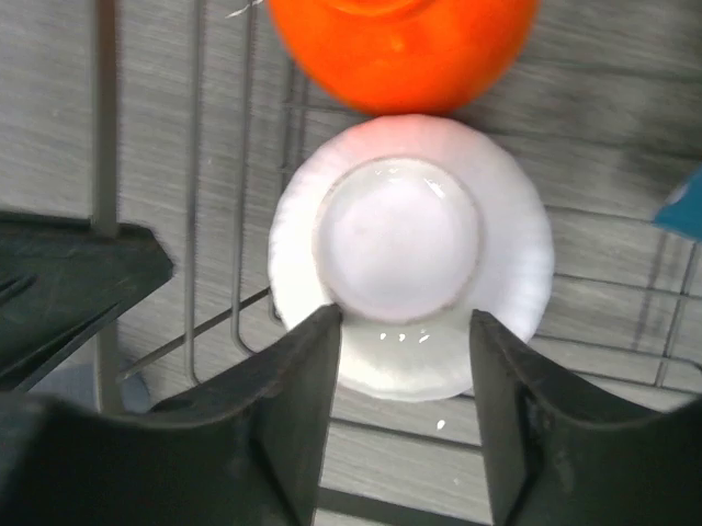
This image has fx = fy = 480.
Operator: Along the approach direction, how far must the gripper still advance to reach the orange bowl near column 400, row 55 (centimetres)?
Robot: 7.4 centimetres
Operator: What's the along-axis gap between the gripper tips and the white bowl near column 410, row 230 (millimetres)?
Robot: 14 millimetres
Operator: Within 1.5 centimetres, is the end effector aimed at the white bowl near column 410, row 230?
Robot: No
